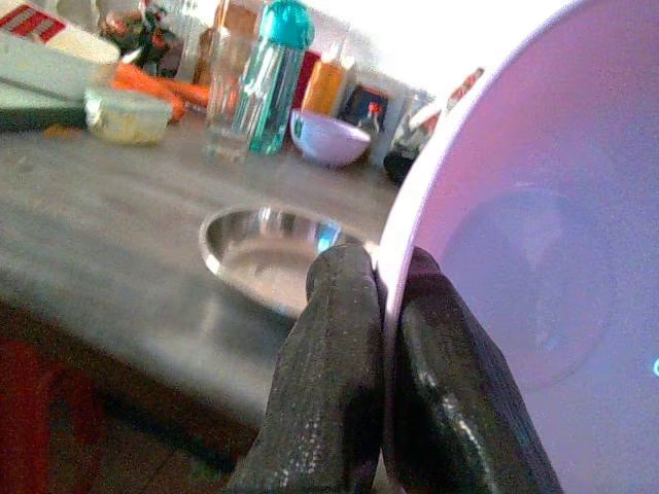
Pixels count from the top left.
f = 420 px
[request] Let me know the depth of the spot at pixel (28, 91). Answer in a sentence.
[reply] Looking through the camera, the spot at pixel (28, 91) is about 44.6 centimeters away.
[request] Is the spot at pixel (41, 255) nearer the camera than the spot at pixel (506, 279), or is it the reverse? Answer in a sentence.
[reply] Of the spot at pixel (41, 255) and the spot at pixel (506, 279), the shallower in depth is the spot at pixel (506, 279).
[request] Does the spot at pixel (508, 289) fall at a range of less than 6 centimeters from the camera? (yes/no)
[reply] no
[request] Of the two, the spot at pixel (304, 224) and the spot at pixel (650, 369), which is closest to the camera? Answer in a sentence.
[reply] In the depth comparison of the spot at pixel (304, 224) and the spot at pixel (650, 369), the closer one is the spot at pixel (650, 369).
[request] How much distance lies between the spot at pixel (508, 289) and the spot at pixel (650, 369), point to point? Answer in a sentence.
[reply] distance from the spot at pixel (508, 289) to the spot at pixel (650, 369) is roughly 6.0 centimeters
